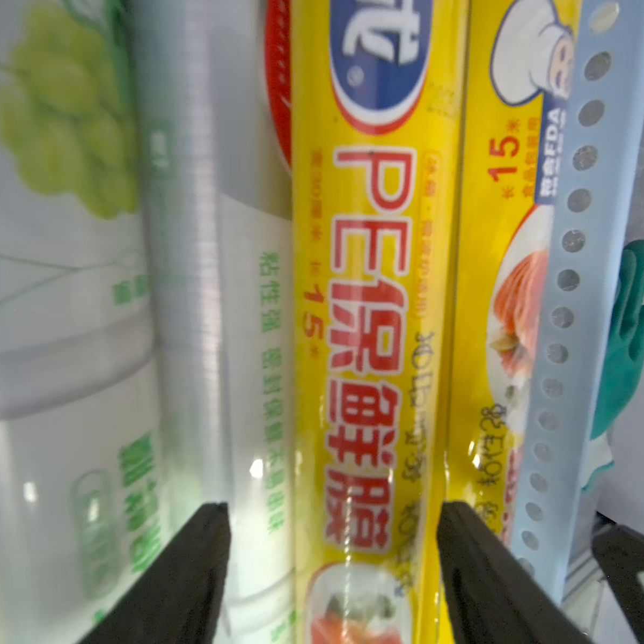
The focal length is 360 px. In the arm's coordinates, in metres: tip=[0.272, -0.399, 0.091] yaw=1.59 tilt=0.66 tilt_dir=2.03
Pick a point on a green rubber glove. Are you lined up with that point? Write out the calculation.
Green rubber glove: pixel (632, 323)
Going straight down, the gripper lands at: (325, 521)
Error right in the image ≈ 0.359 m
Error up in the image ≈ -0.004 m
Image right, in the arm's axes = (cos(yaw), sin(yaw)) = (cos(1.59), sin(1.59)) = (-0.019, 1.000)
Image up, in the arm's axes = (-sin(yaw), cos(yaw)) = (-1.000, -0.019)
Move = error right · image right + error up · image up = 0.359 · (-0.019, 1.000) + (-0.004) · (-1.000, -0.019) = (-0.003, 0.359) m
Goal = tip + move = (0.272, -0.399) + (-0.003, 0.359) = (0.269, -0.040) m
Distance to move = √((-0.003)² + 0.359²) = 0.359 m
Lined up (within 0.02 m)? 0.359 ≥ 0.02, so no
